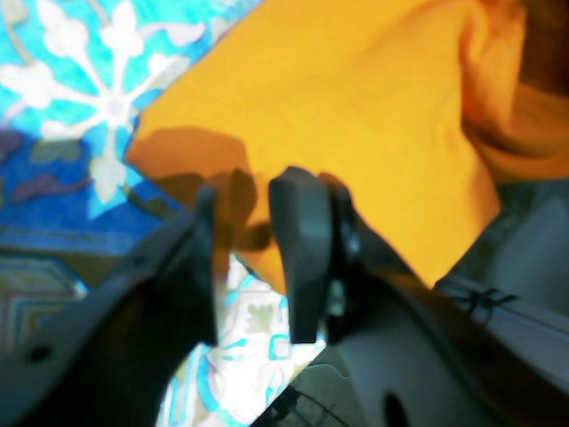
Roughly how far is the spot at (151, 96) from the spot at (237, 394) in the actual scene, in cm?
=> approx. 14 centimeters
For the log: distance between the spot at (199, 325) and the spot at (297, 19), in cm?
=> approx. 12 centimeters
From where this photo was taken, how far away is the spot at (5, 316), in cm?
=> approx. 13 centimeters
